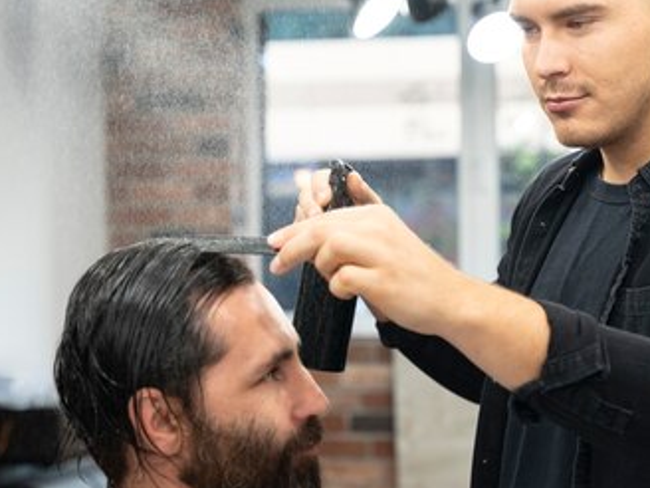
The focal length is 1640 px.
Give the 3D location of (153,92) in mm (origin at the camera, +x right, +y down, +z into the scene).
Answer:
(-269, -238, 2563)

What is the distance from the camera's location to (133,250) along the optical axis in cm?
155

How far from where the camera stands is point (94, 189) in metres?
2.60

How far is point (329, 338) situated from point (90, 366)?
0.81 feet

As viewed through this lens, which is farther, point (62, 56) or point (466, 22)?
point (466, 22)

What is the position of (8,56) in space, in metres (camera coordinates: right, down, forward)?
(-0.51, -0.30, 2.65)

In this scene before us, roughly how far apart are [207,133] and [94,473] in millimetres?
715

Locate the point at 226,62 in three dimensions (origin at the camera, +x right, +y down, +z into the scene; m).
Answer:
(-0.16, -0.29, 2.62)

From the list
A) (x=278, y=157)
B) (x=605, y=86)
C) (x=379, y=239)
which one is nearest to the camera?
(x=379, y=239)

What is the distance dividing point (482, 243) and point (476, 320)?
9.54ft

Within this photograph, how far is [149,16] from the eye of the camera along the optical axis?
258 cm

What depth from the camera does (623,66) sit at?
149 centimetres

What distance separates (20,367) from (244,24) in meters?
0.68

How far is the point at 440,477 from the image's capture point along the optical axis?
4.20m

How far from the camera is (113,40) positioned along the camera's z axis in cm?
261

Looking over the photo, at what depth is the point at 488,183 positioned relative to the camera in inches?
163

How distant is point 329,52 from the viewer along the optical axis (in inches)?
142

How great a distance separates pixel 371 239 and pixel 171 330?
14.9 inches

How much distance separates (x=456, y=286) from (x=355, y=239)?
83 mm

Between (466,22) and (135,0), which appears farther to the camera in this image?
(466,22)

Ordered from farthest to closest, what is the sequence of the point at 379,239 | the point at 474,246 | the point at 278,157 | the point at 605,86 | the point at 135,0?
the point at 474,246 > the point at 278,157 > the point at 135,0 > the point at 605,86 > the point at 379,239

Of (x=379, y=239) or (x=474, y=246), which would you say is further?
(x=474, y=246)

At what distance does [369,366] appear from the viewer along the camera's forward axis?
169 inches
